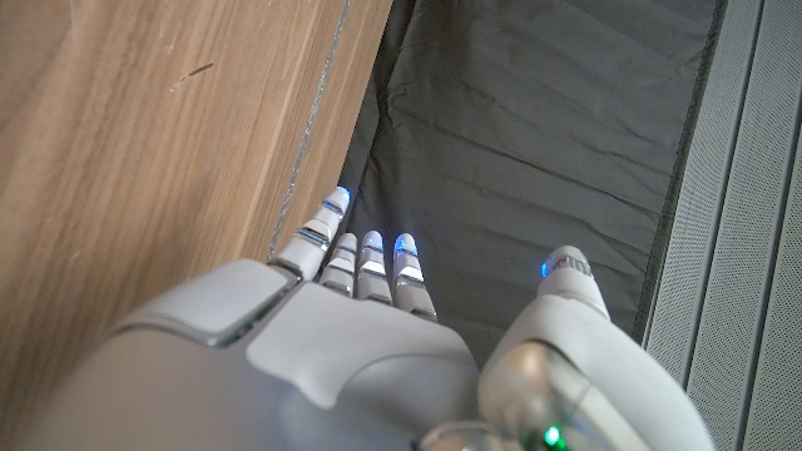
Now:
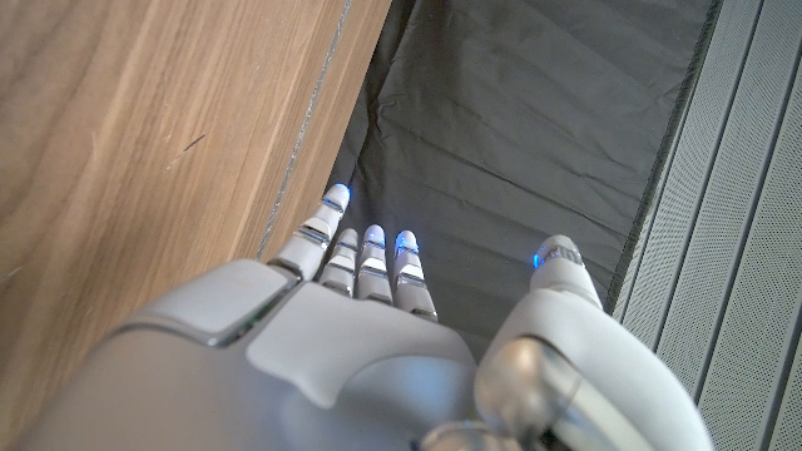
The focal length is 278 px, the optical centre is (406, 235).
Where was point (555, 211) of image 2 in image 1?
[581, 192]
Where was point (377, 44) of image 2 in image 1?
[383, 36]
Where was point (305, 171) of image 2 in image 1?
[318, 154]
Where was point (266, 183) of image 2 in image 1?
[280, 154]
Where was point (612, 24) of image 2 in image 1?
out of view
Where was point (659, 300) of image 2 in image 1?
[692, 289]
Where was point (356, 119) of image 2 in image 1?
[366, 111]
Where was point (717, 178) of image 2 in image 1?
[740, 157]
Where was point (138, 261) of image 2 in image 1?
[137, 205]
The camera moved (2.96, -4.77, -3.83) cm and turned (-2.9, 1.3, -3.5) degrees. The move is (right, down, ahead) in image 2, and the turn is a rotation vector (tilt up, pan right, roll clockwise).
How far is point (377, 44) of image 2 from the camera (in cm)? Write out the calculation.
Match in image 1: (383, 36)
Lens distortion: small, but non-square pixels can throw off triangulation
Estimated depth ≈ 67.7 cm
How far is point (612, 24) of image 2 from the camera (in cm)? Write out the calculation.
Match in image 1: out of view, so can't triangulate
Estimated depth ≈ 71.5 cm
